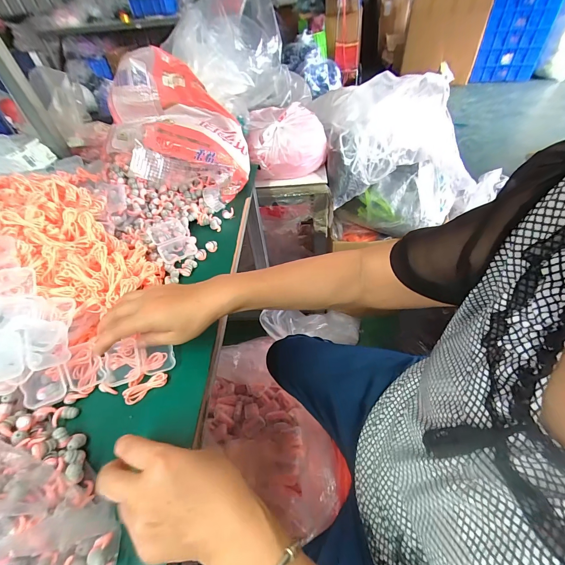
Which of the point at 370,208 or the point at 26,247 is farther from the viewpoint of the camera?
the point at 370,208

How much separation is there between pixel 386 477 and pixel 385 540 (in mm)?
59

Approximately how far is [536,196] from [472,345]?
0.435 feet

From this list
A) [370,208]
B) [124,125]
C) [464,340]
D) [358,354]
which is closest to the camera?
[464,340]

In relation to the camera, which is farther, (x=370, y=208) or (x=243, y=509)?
(x=370, y=208)

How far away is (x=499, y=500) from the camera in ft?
0.640

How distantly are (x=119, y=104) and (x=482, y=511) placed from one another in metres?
0.805

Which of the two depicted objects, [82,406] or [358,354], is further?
[358,354]

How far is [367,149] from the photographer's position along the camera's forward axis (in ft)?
2.522

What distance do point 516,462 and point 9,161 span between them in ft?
3.118

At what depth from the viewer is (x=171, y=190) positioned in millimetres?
581

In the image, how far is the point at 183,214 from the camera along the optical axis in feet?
1.801

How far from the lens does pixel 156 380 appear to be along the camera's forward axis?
34.5 centimetres

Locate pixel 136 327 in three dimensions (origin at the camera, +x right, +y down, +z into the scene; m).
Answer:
(-0.155, 0.048, 0.312)

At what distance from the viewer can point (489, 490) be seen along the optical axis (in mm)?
204

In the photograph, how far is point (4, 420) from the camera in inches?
11.91

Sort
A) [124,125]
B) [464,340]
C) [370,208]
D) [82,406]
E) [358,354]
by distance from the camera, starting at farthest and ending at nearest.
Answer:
[370,208] > [124,125] > [358,354] > [82,406] > [464,340]

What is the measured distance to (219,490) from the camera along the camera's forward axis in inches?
8.61

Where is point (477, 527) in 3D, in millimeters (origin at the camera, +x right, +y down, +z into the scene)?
(139, 175, 206)

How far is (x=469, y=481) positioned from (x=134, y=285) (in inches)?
16.75

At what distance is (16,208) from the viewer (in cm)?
44.9

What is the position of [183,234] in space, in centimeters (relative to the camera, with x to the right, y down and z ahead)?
(-17.1, -8.3, 51.0)

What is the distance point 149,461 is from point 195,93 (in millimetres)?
662
